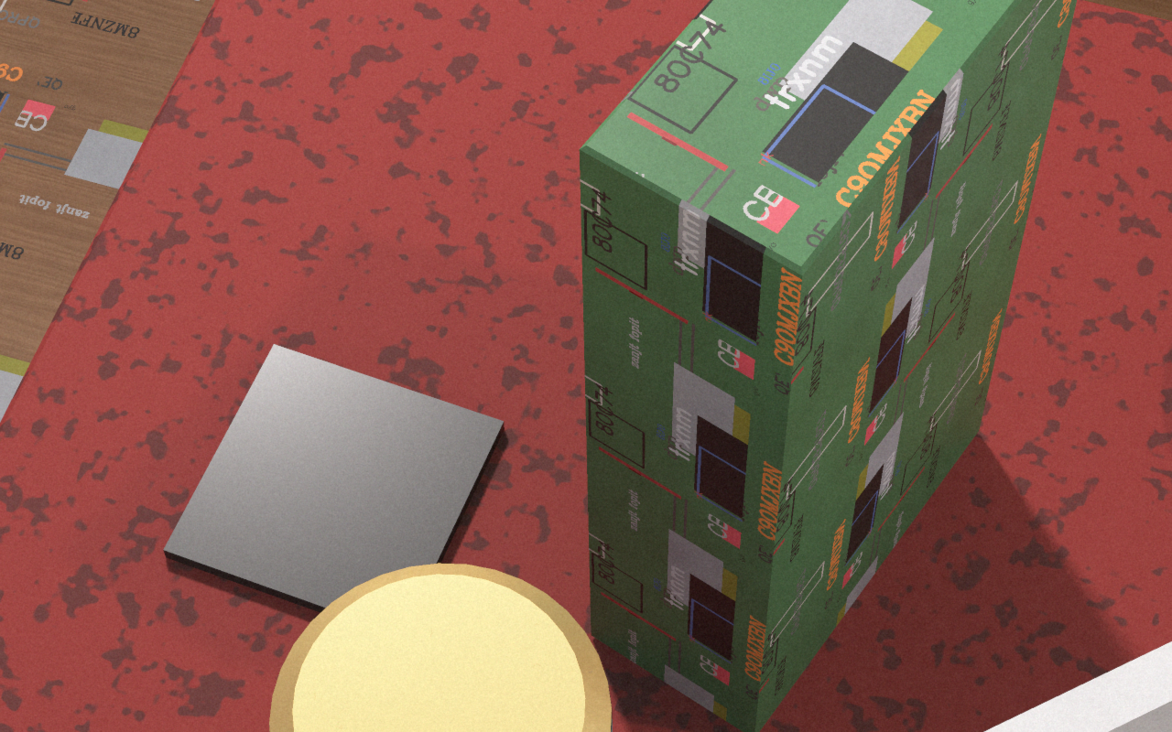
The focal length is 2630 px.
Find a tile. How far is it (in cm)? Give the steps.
Position in the image: (331, 482)
Edges: (218, 447), (454, 532)
Size in the image = sqrt((454 - 218)^2 + (532 - 447)^2) = 251 px
Actual size ≈ 5.7 cm
Depth = focal length * actual size / size in the image = 2630 * 5.7 / 251 = 59.7 cm
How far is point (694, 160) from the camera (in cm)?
40.8
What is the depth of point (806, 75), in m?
0.417
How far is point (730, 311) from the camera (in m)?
0.419
